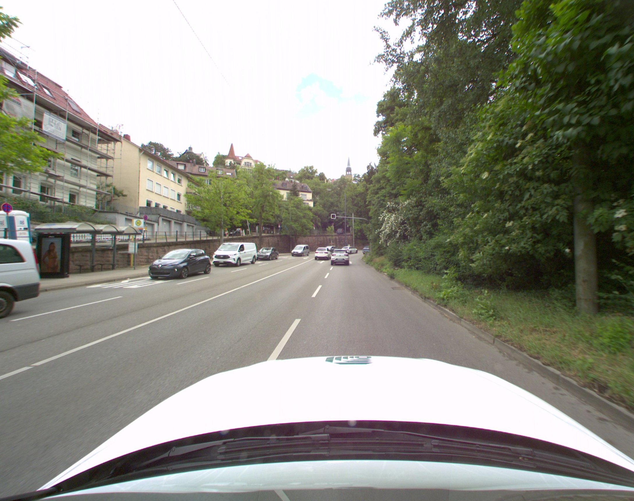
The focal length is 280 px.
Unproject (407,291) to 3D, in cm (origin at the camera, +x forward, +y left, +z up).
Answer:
(1022, -341, -151)

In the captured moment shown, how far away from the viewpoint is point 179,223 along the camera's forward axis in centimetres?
4437

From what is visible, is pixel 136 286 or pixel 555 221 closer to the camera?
pixel 555 221

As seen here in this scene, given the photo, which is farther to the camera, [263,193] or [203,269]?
[263,193]

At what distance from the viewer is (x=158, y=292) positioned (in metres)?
11.1

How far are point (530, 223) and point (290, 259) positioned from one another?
1268 inches

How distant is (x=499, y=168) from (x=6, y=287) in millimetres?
11252

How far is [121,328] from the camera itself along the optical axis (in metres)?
6.19

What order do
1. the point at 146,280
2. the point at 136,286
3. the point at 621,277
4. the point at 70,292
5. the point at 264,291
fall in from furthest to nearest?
the point at 146,280, the point at 136,286, the point at 70,292, the point at 264,291, the point at 621,277

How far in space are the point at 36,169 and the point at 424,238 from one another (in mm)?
15144

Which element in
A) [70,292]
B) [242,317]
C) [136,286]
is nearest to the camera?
[242,317]

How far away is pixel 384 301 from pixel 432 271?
13.7 feet

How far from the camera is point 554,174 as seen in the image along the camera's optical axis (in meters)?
4.33

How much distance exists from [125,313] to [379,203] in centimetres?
2045

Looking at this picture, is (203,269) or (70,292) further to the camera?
(203,269)

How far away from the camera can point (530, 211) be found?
4.66m

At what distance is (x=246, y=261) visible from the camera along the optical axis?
2549 cm

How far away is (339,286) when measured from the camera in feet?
39.0

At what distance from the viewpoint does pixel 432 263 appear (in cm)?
1074

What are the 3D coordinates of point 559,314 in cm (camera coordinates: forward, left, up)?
(411, -386, -101)

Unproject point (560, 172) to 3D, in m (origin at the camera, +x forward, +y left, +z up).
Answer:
(4.16, -3.94, 1.25)

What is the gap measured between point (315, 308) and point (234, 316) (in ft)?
6.70

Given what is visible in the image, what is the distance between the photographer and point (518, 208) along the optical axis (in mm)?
4712
